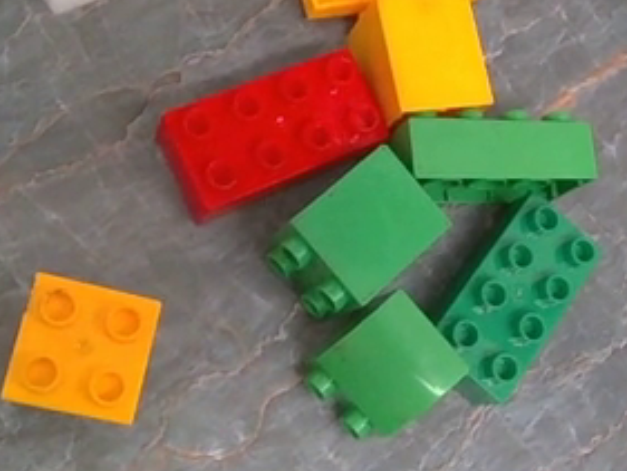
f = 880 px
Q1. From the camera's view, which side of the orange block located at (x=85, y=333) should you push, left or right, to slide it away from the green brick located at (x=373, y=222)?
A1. Right

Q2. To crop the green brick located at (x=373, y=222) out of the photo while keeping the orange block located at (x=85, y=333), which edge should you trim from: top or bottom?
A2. Top

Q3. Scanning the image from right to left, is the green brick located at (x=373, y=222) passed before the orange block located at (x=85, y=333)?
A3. Yes

